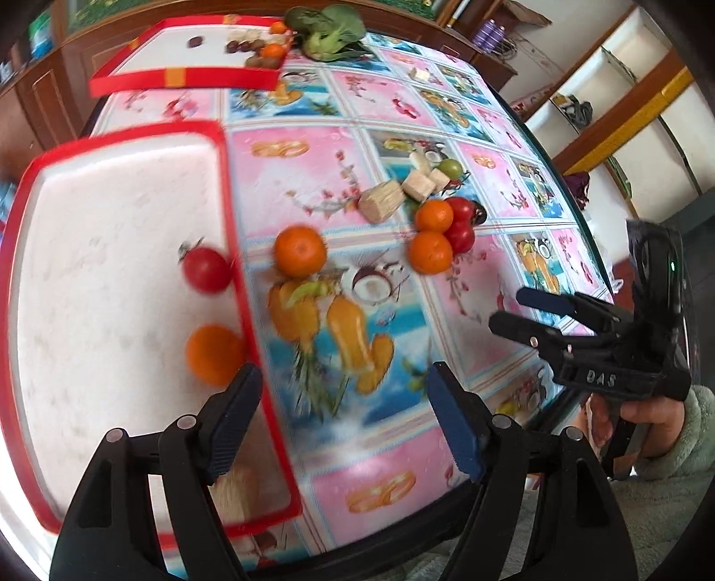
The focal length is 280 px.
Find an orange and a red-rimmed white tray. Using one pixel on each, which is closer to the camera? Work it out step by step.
Orange: pixel (428, 250), depth ≈ 20.3 cm
Red-rimmed white tray: pixel (160, 188), depth ≈ 17.2 cm
Compare the depths: 17.2 < 20.3
Answer: red-rimmed white tray
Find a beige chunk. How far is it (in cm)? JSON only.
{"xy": [378, 202], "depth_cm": 20.5}
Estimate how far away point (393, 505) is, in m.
0.154
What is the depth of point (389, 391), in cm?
18.5
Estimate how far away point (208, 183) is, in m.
0.191
